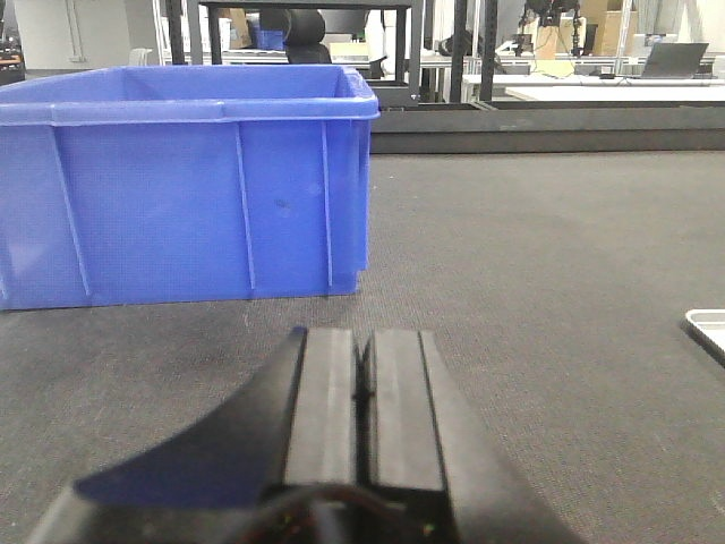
Prompt: How far away does the surface at (236,247) sit from the point where this was shot? I need it in inches. Answer in a sentence.
Response: The distance between the lens and the surface at (236,247) is 18.0in.

Prompt: Distance of the surface at (18,466) from the lens? I need it in inches. Answer in a sentence.
Response: The surface at (18,466) has a depth from the camera of 11.6in.

Prompt: How much further from the lens than the surface at (332,498) is the surface at (570,469)? I need it in inches. Answer in a sentence.
Response: From the viewpoint, the surface at (570,469) is farther than the surface at (332,498) by approximately 8.8in.

Prompt: How far away does the surface at (658,525) sit from the point where this was shot? I need it in inches. Answer in a sentence.
Response: The z-distance from the camera to the surface at (658,525) is 10.3in.

Prompt: Can you tell me which is farther away, the surface at (367,441) or the surface at (352,309)? Answer in a sentence.
Response: Of the pair the surface at (367,441) and the surface at (352,309), the one farther out is the surface at (352,309).

Prompt: What's the length of the vector from the surface at (236,247) to the surface at (570,469)? I need it in inches. Answer in a sentence.
Response: Measured point to point, the surface at (236,247) and the surface at (570,469) are 11.4in apart.

